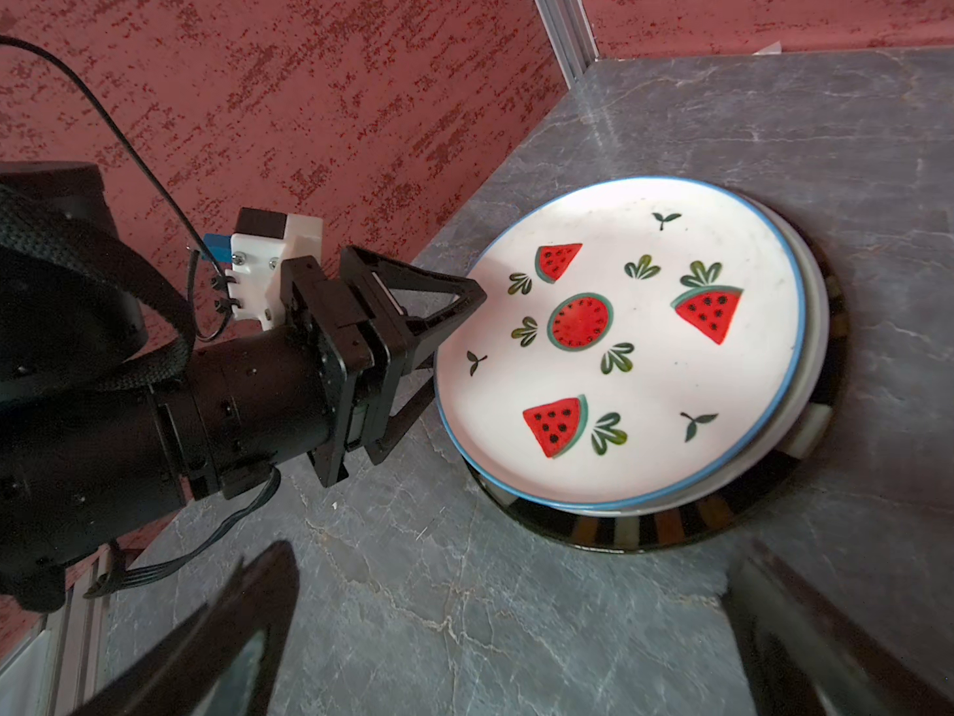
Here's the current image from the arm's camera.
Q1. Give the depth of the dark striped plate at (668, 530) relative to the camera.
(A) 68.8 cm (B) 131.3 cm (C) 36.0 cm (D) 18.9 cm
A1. (D)

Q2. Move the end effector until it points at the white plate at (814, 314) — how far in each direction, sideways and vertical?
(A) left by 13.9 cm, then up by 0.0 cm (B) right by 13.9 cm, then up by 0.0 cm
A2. (B)

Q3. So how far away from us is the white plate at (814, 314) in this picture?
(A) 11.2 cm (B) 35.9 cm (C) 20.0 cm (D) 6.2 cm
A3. (C)

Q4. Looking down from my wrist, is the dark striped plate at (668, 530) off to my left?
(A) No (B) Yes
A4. (A)

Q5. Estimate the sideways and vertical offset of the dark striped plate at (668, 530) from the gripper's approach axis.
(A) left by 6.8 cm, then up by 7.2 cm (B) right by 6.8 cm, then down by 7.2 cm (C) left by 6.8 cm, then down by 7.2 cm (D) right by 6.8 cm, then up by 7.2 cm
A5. (B)

